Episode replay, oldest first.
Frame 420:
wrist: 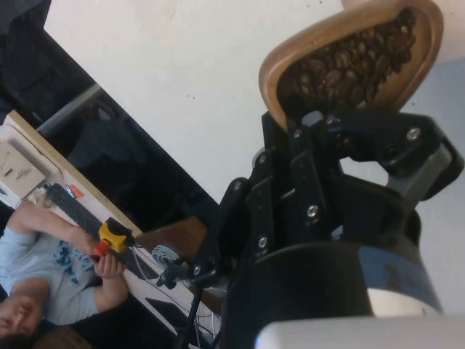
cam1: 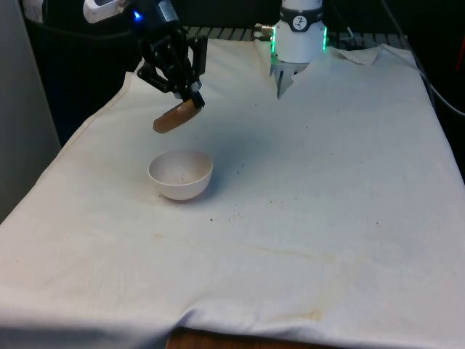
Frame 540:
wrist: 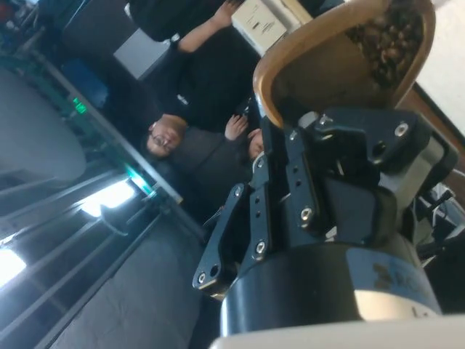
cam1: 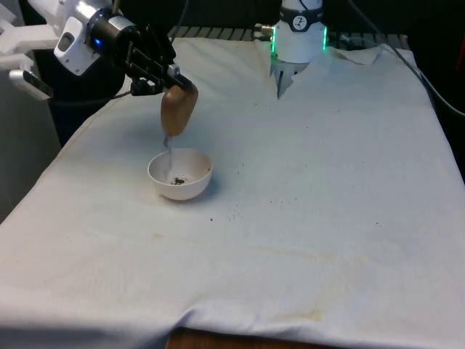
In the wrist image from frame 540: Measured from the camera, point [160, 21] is 7.6 feet away.
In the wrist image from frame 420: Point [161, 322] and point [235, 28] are 5.1 feet apart.
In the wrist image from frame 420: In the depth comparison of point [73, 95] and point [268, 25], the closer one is point [268, 25].
